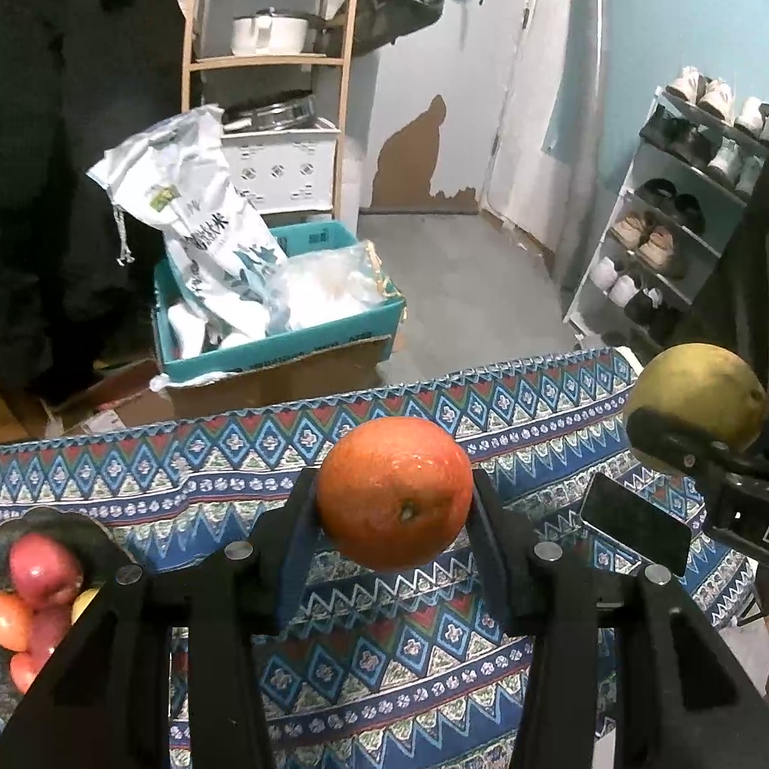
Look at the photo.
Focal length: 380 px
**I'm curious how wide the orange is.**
Around 42 mm across.

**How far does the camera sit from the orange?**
About 90 mm.

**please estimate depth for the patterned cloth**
233 mm or so.

